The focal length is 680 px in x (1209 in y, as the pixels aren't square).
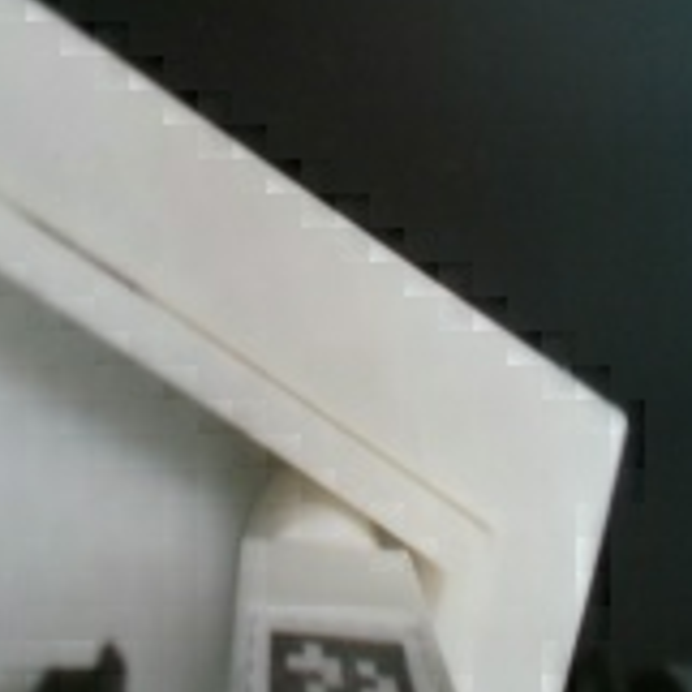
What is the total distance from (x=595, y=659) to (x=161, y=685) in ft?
0.336

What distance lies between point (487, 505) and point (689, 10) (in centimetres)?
8.2

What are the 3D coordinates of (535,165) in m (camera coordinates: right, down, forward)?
(0.042, -0.023, 0.156)

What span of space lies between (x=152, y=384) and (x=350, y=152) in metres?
0.052

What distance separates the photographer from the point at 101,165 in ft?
0.386

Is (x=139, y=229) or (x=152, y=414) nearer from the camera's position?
(x=139, y=229)

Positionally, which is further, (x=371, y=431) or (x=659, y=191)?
(x=659, y=191)

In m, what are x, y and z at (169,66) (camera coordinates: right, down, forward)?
(-0.038, -0.034, 0.145)

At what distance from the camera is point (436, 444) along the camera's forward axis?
0.419 ft

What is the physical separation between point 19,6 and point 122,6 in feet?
0.100

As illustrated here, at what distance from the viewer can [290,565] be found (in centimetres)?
9.8

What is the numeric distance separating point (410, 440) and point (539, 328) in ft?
0.153

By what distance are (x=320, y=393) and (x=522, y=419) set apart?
0.125 feet

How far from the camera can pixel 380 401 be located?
12.6cm

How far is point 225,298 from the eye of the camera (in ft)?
0.398

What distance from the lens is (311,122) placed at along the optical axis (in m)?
0.149

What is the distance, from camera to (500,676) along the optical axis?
5.24 inches

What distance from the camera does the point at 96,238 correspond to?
11.8 centimetres

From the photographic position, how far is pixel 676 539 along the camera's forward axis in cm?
16.6

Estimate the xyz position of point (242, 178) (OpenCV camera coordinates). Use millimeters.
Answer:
(-18, -17, 120)

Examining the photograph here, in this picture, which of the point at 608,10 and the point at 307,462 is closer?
the point at 307,462
